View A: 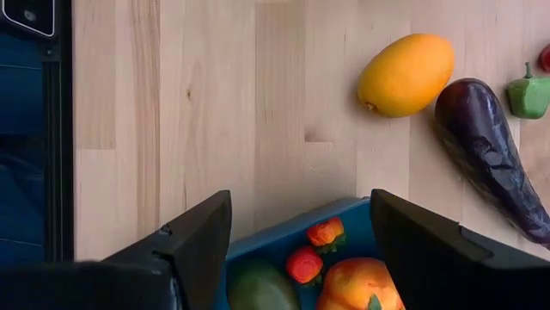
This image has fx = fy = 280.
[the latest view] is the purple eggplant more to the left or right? Right.
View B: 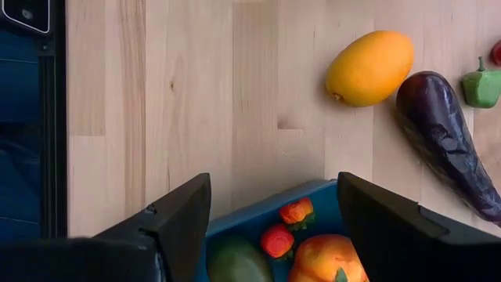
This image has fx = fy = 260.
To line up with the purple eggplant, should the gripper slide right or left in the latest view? Right.
